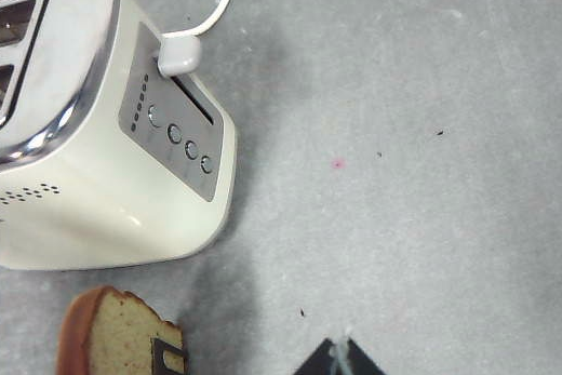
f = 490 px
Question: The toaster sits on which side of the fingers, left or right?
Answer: To line up with the toaster, the gripper must shift left.

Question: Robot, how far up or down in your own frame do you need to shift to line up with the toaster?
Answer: Viewed through the wrist-mounted camera, the toaster is displaced vertically from the gripper's boresight by 23 mm up.

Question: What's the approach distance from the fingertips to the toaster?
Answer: The axial distance from the jaws to the toaster is 178 mm.

